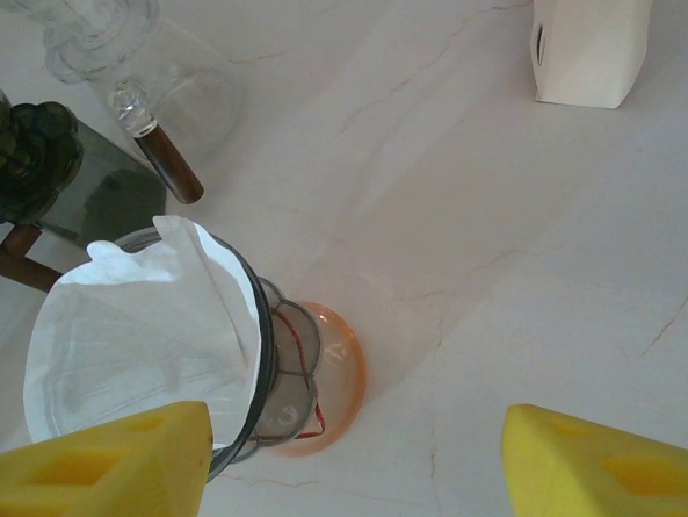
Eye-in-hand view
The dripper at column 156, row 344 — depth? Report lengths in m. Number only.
0.191
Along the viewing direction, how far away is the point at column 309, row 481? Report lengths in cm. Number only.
30.3
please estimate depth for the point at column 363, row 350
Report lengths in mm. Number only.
320
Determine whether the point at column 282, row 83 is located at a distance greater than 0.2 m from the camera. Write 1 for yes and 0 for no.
1
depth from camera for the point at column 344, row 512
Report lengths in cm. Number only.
29.1
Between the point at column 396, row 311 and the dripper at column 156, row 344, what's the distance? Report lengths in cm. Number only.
17.3
